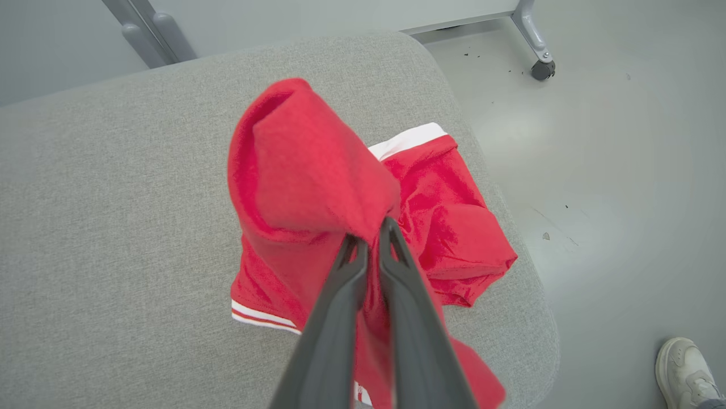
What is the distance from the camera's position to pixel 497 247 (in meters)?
0.260

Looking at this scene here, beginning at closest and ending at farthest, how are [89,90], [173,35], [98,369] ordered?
[98,369]
[89,90]
[173,35]

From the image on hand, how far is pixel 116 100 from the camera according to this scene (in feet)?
1.039

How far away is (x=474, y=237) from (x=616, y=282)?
0.539m

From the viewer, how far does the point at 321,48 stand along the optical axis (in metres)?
0.368

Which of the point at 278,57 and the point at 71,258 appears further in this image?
the point at 278,57

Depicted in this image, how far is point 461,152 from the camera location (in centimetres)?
31.4

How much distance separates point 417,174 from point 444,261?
0.090 metres

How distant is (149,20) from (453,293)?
0.703m

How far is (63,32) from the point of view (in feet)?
1.514

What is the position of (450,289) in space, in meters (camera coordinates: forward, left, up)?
(0.263, -0.083, -0.080)

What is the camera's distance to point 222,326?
0.812 feet

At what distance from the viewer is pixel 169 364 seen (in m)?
0.236

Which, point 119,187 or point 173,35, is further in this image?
point 173,35

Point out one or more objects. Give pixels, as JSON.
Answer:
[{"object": "white band", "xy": [412, 140]}]

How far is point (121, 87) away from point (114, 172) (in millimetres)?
121

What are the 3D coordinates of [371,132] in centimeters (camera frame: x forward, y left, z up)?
(32.7, -1.2, 8.6)

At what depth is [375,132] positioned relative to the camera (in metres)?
0.327
